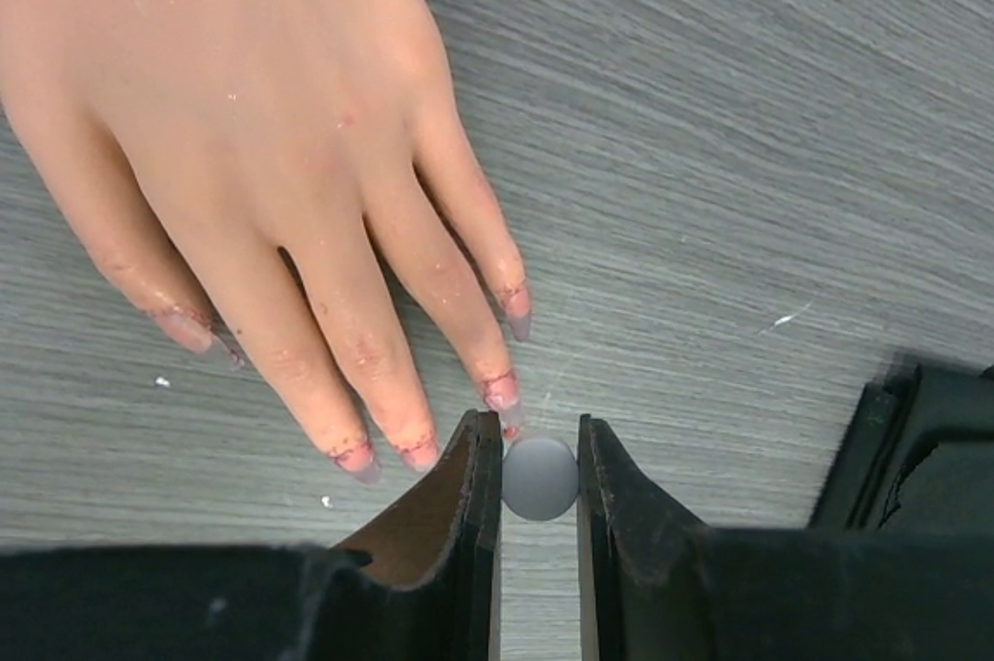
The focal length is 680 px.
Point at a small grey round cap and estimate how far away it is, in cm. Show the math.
Position in the image: (541, 464)
Endpoints: (540, 436), (540, 519)
Size in pixels = 519 - 436 = 83 px
Actual size ~ 1.6 cm
Distance from the camera = focal length * actual size / size in pixels = 680 * 1.6 / 83 = 13.1 cm
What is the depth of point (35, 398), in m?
0.166
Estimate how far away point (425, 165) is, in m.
0.156
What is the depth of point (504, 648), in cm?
23.8
